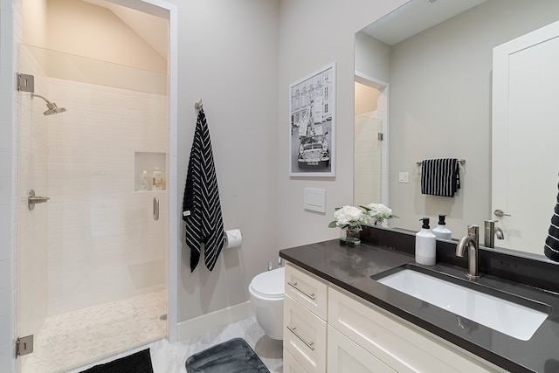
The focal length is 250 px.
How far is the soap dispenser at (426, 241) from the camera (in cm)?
109.2
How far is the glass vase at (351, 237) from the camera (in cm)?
141.7
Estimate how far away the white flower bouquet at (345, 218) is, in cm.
136.8
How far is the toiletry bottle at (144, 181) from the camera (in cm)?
216.4
